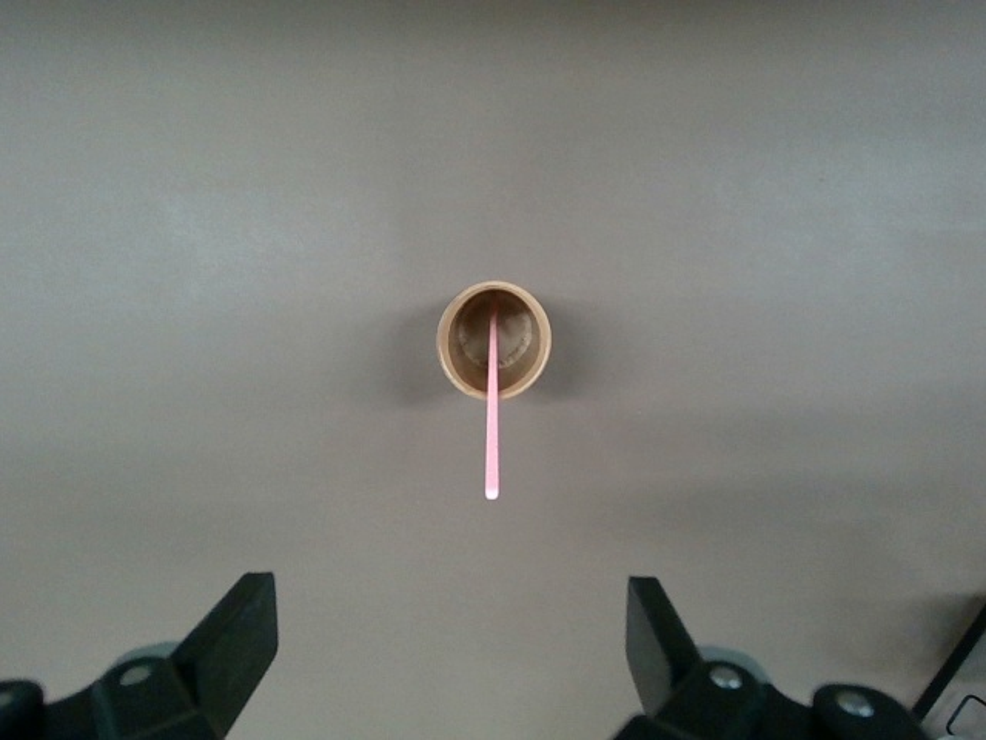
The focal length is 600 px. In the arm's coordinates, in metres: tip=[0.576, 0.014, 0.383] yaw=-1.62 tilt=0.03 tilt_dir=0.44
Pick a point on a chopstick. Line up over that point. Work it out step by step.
Chopstick: pixel (493, 440)
Where the gripper would land: (487, 401)
Error right in the picture ≈ 0.007 m
Error up in the picture ≈ -0.004 m
Picture right, in the arm's axes = (cos(yaw), sin(yaw)) = (cos(-1.62), sin(-1.62)) = (-0.049, -0.999)
Picture up, in the arm's axes = (-sin(yaw), cos(yaw)) = (0.999, -0.049)
Move = error right × picture right + error up × picture up = 0.007 × (-0.049, -0.999) + (-0.004) × (0.999, -0.049) = (-0.004, -0.007) m
New position = tip + move = (0.576, 0.014) + (-0.004, -0.007) = (0.572, 0.007) m
Distance to move = √((-0.004)² + (-0.007)²) = 0.008 m
Lined up to begin with (within 0.02 m)? 0.008 < 0.02, so yes
